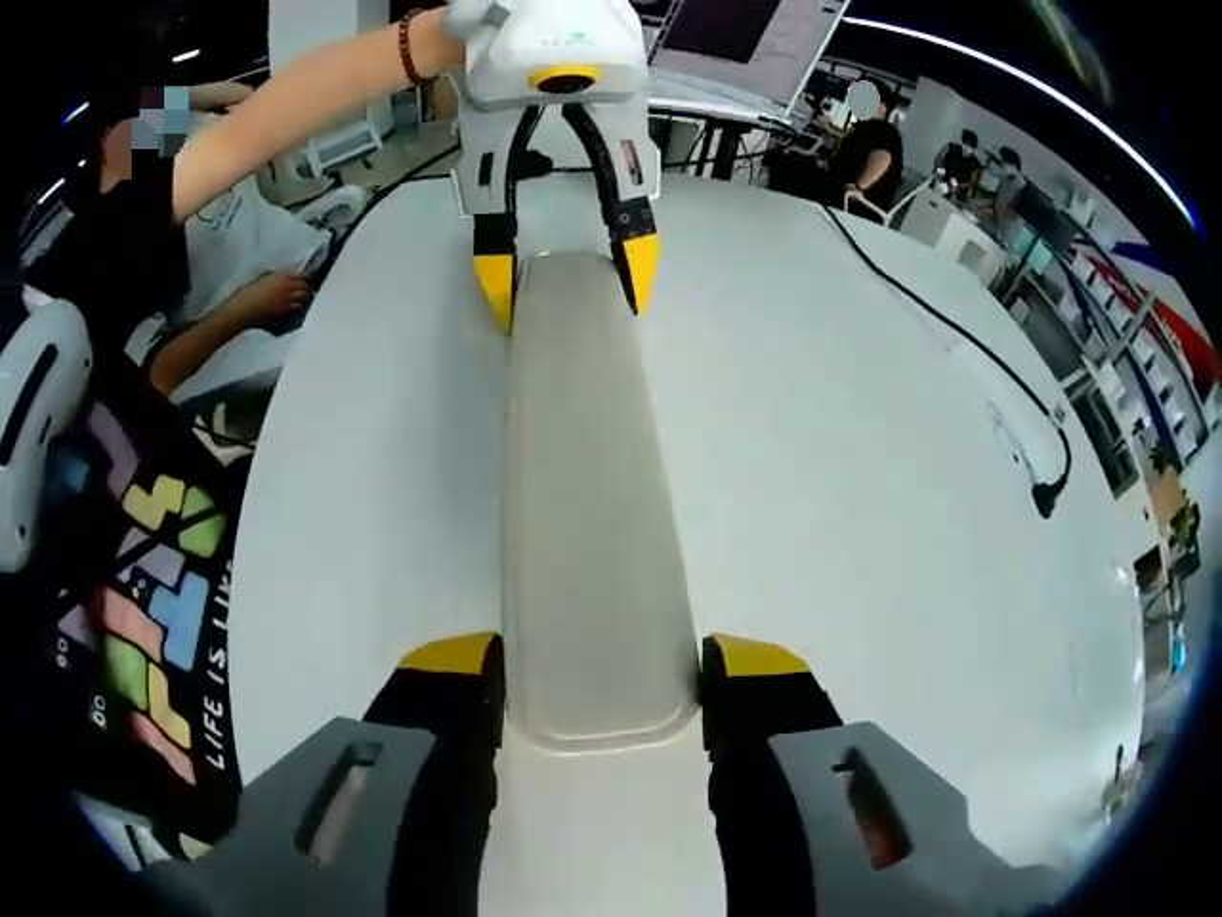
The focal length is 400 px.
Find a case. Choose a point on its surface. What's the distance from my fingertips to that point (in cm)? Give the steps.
Where the fingertips would meet: pixel (640, 622), depth ≈ 12.8 cm
Case: pixel (583, 535), depth ≈ 12.2 cm
Forward = object depth - fingertip depth = 12.2 - 12.8 = -0.6 cm
Right of the fingertips ≈ -1.8 cm
Down from the fingertips ≈ -3.1 cm
Distance = √(forward² + right² + down²) = √((-0.6)² + (-1.8)² + (-3.1)²) = 3.6 cm
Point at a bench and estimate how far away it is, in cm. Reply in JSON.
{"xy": [841, 497], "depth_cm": 18.7}
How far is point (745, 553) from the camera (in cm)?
16.6
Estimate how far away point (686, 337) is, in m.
0.238
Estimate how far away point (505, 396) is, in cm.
19.6
